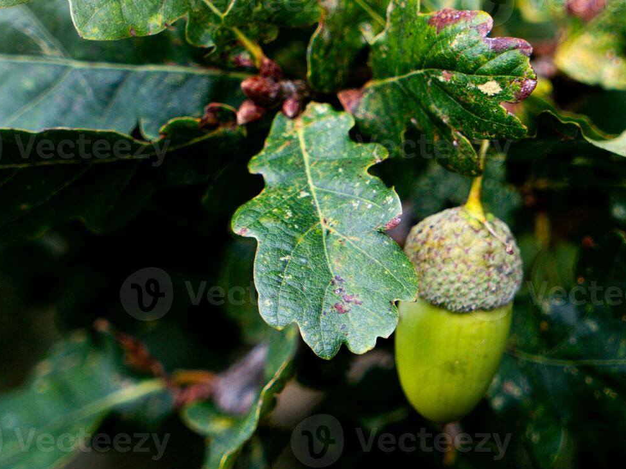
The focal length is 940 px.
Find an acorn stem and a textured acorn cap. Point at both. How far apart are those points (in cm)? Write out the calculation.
Acorn stem: pixel (478, 189), depth ≈ 14.1 cm
Textured acorn cap: pixel (465, 262), depth ≈ 13.3 cm
Gap in the image plane ≈ 1.2 cm
Depth gap = 14.1 - 13.3 = 0.8 cm
Distance = √(gap in the image plane² + depth gap²) = √(1.2² + 0.8²) = 1.4 cm
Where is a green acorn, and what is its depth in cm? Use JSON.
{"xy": [457, 310], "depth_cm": 13.4}
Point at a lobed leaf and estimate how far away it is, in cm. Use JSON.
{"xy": [326, 235], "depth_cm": 12.0}
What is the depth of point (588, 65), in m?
0.169
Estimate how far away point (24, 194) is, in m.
0.136
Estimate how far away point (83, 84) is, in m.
0.150
